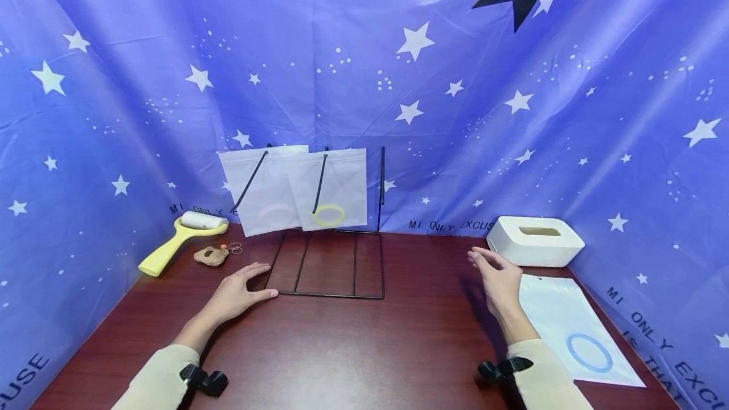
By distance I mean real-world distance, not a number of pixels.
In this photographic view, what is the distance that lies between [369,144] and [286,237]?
0.352 meters

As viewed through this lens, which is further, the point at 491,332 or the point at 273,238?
the point at 273,238

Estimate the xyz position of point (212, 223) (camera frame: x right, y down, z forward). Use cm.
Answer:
(-37.4, 5.1, 66.7)

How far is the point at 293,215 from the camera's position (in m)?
0.610

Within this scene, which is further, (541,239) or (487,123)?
(541,239)

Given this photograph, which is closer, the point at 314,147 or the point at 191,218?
the point at 314,147

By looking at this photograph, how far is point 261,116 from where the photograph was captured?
49.9cm

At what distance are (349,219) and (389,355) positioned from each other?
1.063 feet

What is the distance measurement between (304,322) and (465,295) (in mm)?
353

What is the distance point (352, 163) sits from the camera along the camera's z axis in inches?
20.91

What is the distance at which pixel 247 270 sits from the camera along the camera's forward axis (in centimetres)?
54.7

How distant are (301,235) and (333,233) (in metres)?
0.086

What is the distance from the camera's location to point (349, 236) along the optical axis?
0.717 m

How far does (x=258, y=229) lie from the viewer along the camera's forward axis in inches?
24.37

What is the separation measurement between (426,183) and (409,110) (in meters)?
0.237

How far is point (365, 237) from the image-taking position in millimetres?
718

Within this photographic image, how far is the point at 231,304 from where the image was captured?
479 millimetres

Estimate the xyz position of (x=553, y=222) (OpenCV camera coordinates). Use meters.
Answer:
(0.485, 0.049, 0.670)

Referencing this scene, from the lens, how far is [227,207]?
68.6cm

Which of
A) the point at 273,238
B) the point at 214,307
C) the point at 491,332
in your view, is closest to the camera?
the point at 214,307

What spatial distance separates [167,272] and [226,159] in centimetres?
32.1

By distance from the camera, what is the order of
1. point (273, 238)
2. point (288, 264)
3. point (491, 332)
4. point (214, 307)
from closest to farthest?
point (214, 307) < point (491, 332) < point (288, 264) < point (273, 238)

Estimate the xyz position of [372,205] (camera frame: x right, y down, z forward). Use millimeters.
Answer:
(29, 1, 682)
